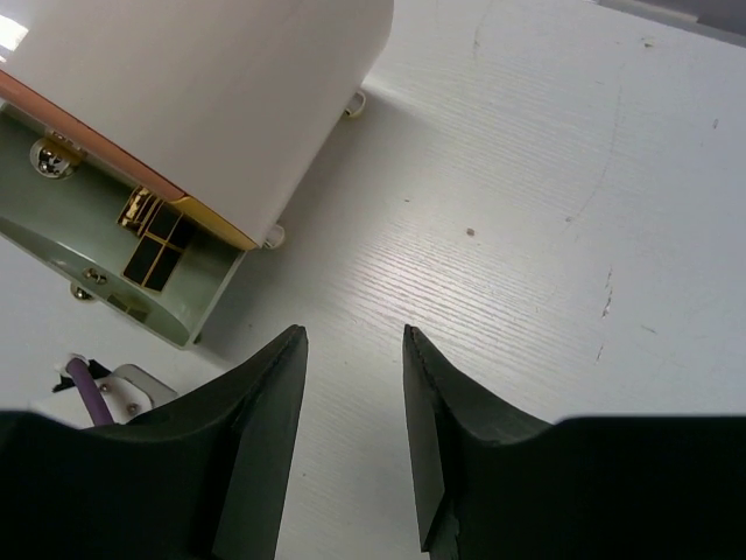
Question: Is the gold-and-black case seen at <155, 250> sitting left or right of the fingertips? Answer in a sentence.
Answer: To grasp the gold-and-black case seen at <155, 250>, the jaws have to slide left.

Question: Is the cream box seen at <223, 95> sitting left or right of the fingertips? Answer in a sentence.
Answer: To grasp the cream box seen at <223, 95>, the jaws have to slide left.

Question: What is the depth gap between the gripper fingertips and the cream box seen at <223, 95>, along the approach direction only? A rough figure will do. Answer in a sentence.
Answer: The remaining forward travel before the fingers are even with the cream box seen at <223, 95> is 0.10 meters.

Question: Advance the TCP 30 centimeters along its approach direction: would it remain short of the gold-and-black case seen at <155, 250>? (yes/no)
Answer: no

